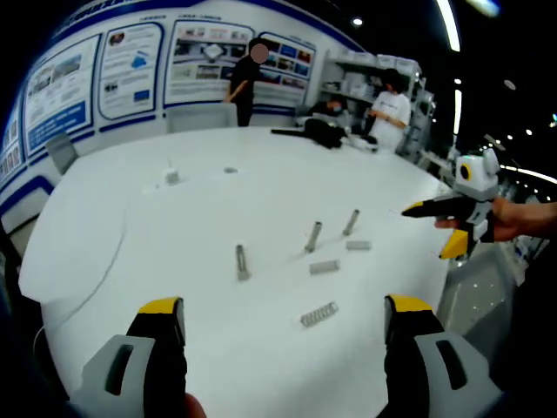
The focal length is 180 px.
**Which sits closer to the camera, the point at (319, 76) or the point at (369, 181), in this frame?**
the point at (369, 181)

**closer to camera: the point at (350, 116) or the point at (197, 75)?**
the point at (197, 75)

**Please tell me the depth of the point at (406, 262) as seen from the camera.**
0.32 m

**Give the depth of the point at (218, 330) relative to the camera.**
0.18 m

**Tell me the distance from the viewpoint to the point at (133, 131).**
1.35 m

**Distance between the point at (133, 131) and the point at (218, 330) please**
2.16 m

